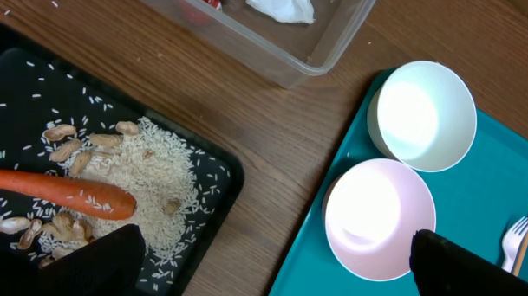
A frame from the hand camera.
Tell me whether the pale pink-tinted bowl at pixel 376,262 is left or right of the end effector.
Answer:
Right
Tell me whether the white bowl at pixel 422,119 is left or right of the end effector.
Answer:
Right
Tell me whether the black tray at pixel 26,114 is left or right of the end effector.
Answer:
Left
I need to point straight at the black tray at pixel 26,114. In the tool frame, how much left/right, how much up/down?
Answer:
Left 0.241 meters, down 0.022 meters
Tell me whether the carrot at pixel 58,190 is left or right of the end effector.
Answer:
Left
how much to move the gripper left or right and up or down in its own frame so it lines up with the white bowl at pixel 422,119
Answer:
Right 0.178 meters, down 0.057 meters
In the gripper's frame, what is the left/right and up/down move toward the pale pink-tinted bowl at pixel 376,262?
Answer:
Right 0.106 meters, down 0.178 meters
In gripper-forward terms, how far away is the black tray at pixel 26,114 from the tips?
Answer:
About 0.179 meters
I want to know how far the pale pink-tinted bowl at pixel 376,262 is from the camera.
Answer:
About 0.302 meters
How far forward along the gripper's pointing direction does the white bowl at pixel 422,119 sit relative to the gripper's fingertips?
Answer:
About 0.253 meters
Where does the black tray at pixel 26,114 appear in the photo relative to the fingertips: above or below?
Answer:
Above
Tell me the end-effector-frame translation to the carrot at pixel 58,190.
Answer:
Left 0.198 meters, down 0.078 meters, forward 0.134 meters
